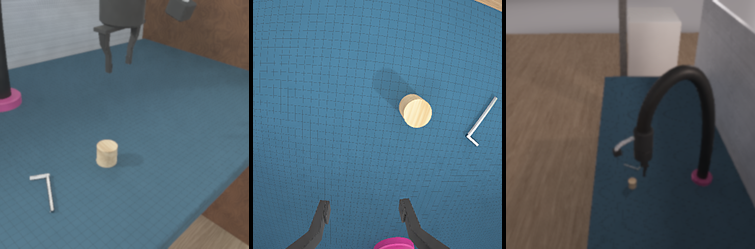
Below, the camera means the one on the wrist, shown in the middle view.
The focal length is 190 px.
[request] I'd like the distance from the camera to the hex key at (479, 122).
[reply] Depth: 10.4 in.
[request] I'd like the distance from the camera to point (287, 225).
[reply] Depth: 12.9 in.
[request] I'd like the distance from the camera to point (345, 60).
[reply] Depth: 9.1 in.
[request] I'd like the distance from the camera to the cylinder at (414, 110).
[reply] Depth: 8.8 in.
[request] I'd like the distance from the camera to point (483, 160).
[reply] Depth: 11.6 in.
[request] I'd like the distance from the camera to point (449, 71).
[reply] Depth: 9.5 in.
